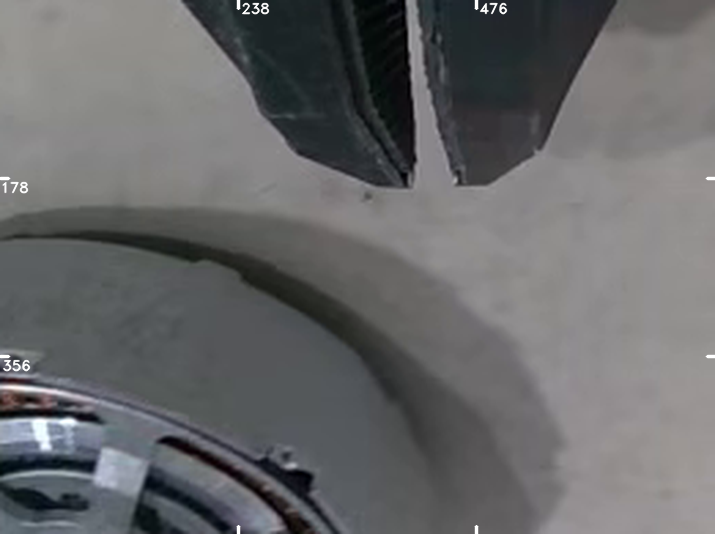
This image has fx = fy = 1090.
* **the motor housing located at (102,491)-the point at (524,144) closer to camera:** The point at (524,144).
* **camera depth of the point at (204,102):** 14 cm.
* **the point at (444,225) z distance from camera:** 14 cm.
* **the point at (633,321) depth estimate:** 15 cm.
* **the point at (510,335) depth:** 15 cm.
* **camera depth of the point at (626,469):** 17 cm.
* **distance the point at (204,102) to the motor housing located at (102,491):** 5 cm.
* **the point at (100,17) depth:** 13 cm.
